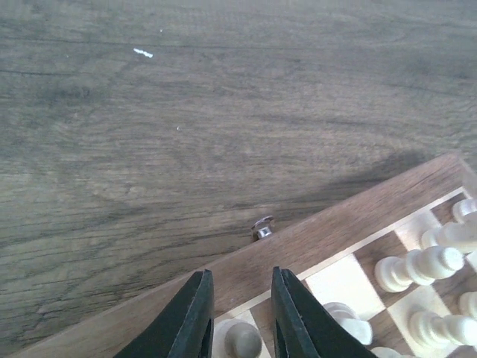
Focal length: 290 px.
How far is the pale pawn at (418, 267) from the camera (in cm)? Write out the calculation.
Real span ≈ 1.5 cm
Opposite edges: (415, 250), (423, 285)
Span in pixels = √((423 - 415)² + (285 - 250)²) = 36 px
Distance = focal length · real span / span in pixels = 290 · 1.5 / 36 = 12.1 cm
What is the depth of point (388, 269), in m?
0.140
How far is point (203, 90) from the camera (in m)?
0.212
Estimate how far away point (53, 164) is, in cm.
16.8
